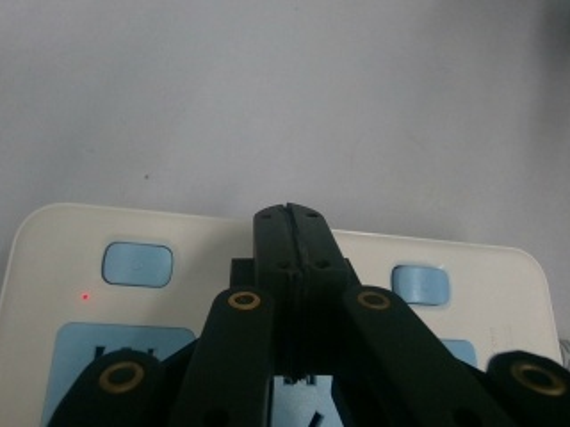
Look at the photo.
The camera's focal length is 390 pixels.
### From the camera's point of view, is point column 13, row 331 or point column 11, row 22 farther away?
point column 11, row 22

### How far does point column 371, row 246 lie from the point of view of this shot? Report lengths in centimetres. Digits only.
12.3

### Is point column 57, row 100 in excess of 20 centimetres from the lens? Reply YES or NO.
NO.

